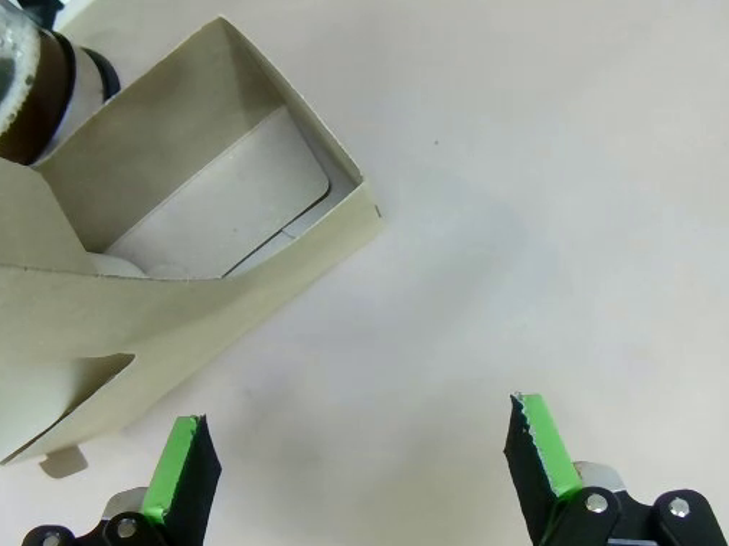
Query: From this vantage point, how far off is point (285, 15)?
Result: 26.5 cm
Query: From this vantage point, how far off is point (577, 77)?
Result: 24.2 cm
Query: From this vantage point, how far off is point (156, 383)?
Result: 21.2 cm
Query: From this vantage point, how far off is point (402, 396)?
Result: 23.5 cm
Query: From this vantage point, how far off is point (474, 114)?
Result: 24.6 cm
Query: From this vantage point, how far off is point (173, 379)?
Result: 23.1 cm
